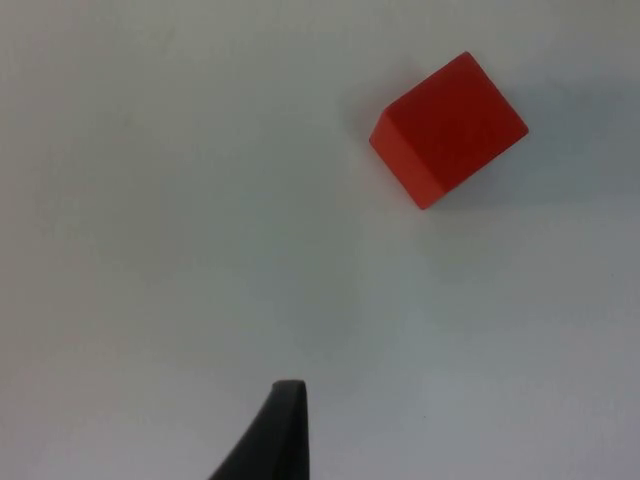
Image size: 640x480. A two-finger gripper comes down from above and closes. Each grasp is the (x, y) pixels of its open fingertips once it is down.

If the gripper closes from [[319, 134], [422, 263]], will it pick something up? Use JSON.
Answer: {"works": false, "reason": "misses"}

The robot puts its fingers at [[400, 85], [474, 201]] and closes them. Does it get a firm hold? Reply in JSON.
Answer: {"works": true}

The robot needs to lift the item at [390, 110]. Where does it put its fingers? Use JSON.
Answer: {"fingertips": [[385, 100], [495, 180]]}

